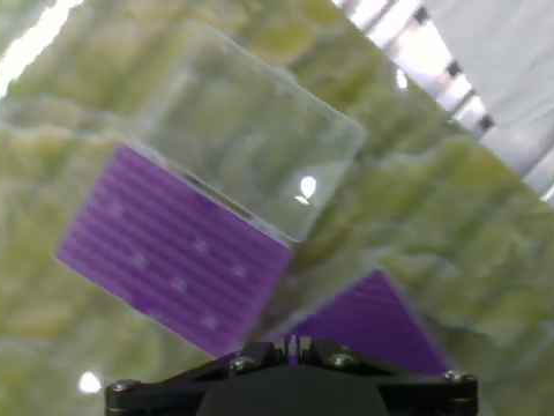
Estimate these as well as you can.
1. What is the depth value of the surface at (55, 374)? No need to be exact.
roughly 367 mm
2. How far away from the viewer does the surface at (246, 119) sit? No need to be exact.
roughly 351 mm
3. Straight-line distance, the surface at (478, 292) to the surface at (297, 124)? No need to be exact.
roughly 166 mm
4. From this vantage point, how far off is the surface at (495, 223)? No need to be exact.
roughly 344 mm
5. Please report the distance between the lens and the surface at (478, 292). No need to be exact.
roughly 346 mm
6. What is the distance between the camera and the surface at (297, 124)? No need to be exact.
roughly 349 mm
7. I want to know how far the surface at (471, 361) is from the camera. No need to be exact.
roughly 348 mm
8. I'd like to know the distance between the surface at (239, 339) and the surface at (471, 361). No need to be exact.
roughly 160 mm
